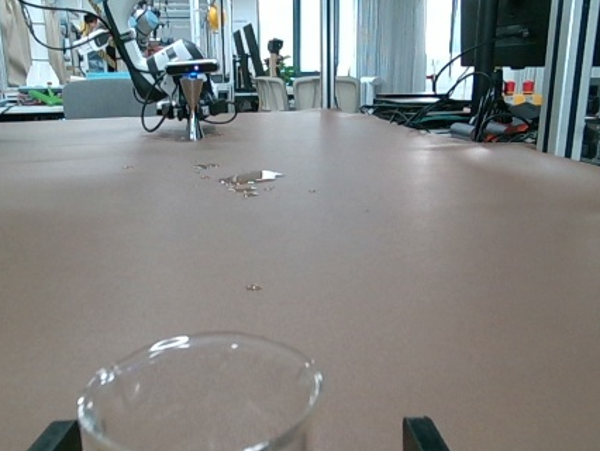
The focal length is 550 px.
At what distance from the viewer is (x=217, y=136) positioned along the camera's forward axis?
113.1 centimetres

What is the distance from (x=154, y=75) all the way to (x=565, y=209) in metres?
0.920

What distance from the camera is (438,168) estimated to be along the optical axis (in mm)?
720

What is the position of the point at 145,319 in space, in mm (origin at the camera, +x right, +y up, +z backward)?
(-81, -49, -283)

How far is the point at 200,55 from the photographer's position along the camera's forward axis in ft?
3.716

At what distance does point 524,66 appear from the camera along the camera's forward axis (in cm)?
121.4

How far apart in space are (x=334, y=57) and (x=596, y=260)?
1.524 metres

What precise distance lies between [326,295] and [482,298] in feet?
0.288

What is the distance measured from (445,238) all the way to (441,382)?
208 millimetres

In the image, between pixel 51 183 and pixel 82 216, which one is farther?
pixel 51 183

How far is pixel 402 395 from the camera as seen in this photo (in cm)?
21.6

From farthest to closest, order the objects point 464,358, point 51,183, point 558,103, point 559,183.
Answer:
point 558,103 → point 51,183 → point 559,183 → point 464,358

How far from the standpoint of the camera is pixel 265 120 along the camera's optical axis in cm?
145.5

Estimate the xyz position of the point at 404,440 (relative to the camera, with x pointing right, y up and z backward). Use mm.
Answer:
(28, -58, -147)

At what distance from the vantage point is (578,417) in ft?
0.660

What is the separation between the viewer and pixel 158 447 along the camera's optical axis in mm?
181

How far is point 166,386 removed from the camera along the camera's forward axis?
8.51 inches

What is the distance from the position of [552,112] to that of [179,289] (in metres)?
0.579

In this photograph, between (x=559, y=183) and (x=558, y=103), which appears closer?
(x=559, y=183)

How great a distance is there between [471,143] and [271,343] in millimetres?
826

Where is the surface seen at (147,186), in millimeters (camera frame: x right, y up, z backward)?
(-177, 45, -625)

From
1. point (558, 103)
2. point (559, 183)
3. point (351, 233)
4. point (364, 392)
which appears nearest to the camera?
point (364, 392)

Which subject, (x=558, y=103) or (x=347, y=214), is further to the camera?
(x=558, y=103)
